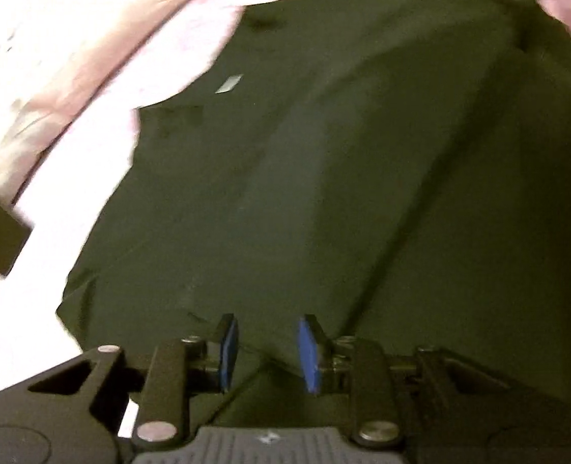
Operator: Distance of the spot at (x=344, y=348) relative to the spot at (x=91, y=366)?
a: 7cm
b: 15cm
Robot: a: 7cm
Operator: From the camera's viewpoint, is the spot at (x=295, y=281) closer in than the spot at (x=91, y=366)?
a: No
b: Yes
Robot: a: No
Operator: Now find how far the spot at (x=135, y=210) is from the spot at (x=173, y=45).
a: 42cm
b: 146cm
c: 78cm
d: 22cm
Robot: d: 22cm
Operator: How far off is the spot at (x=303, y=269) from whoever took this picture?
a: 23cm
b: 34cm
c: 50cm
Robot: a: 23cm
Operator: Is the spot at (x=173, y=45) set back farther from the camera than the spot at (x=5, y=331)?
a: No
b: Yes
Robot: b: Yes
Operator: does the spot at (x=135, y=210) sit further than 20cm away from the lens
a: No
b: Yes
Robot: b: Yes
